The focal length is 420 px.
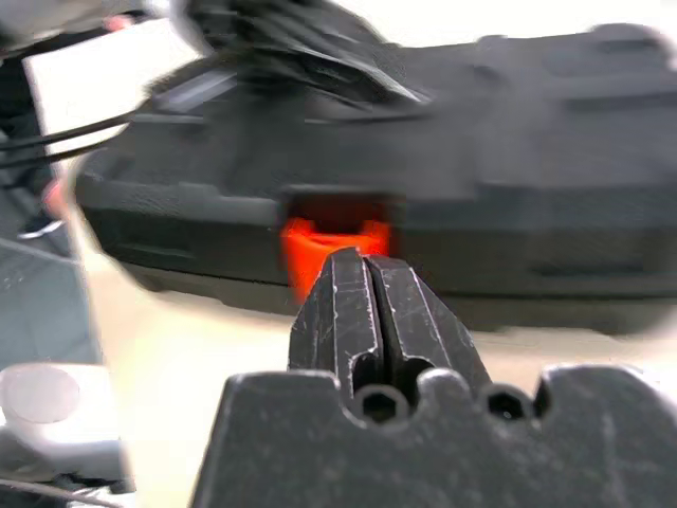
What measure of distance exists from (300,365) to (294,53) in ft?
0.437

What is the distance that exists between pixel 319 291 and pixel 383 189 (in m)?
0.068

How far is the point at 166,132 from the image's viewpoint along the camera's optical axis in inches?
7.07

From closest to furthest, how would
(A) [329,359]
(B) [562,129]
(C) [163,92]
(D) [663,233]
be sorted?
(A) [329,359] < (D) [663,233] < (B) [562,129] < (C) [163,92]

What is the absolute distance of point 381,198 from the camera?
0.136 m

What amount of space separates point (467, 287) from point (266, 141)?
0.094 m

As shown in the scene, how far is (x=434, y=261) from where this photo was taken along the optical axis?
0.454 ft

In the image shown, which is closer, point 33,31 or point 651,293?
point 651,293

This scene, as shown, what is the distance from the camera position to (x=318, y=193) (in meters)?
0.140

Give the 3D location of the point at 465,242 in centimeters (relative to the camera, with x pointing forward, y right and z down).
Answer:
(13.1, 4.2, -0.3)

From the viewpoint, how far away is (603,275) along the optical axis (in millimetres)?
135

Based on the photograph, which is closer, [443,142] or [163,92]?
[443,142]

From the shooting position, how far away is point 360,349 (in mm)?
62

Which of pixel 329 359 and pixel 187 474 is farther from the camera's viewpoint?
pixel 187 474

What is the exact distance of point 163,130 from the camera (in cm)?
18.1

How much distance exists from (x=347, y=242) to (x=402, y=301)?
0.222 feet

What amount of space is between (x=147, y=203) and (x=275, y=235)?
5.2cm

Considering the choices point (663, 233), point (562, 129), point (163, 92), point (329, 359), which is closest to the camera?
point (329, 359)

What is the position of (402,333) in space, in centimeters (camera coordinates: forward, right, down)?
(6.5, 1.1, 1.3)

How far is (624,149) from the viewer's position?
0.135 metres

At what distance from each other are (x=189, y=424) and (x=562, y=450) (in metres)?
0.150

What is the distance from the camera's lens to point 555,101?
0.163m

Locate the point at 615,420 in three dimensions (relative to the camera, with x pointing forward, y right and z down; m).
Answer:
(0.043, 0.030, 0.018)
